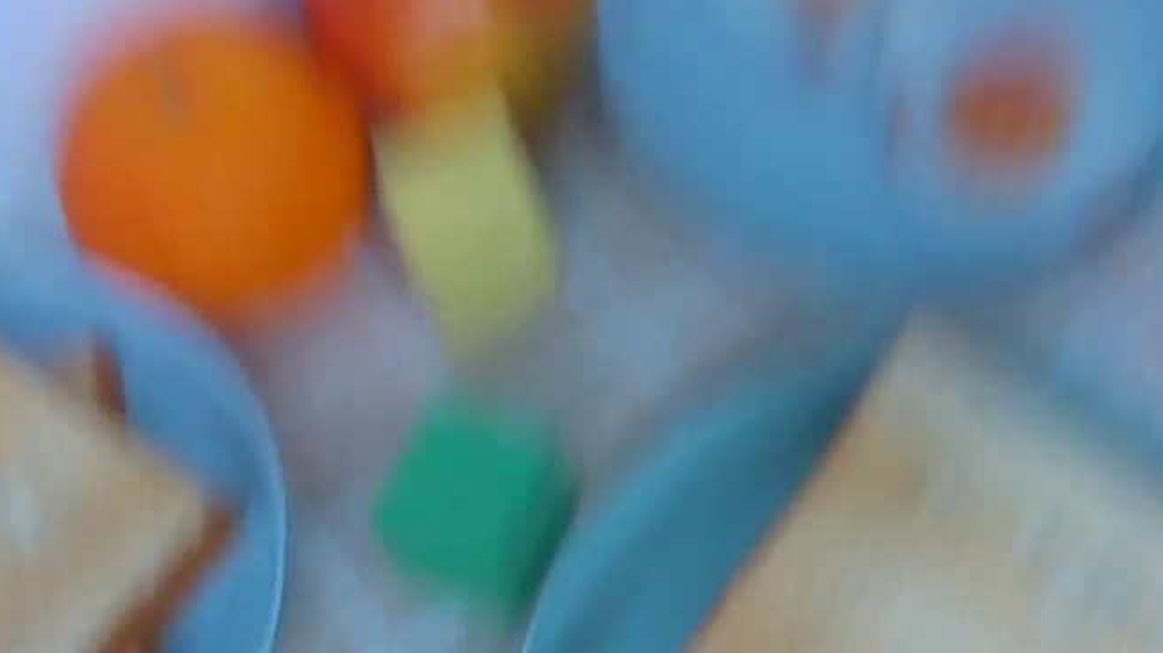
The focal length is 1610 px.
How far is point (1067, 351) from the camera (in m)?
0.409
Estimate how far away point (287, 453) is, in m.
0.410
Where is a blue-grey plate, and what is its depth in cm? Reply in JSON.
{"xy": [226, 415], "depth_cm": 39.7}
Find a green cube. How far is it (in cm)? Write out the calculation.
Location: (473, 498)
Opposite edges: (435, 589), (518, 417)
Apparent span = sqrt((518 - 435)^2 + (589 - 417)^2) = 191 px
Actual span: about 4.3 cm
Depth = focal length * actual span / apparent span = 1610 * 4.3 / 191 = 36.2 cm
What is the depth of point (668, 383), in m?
0.409
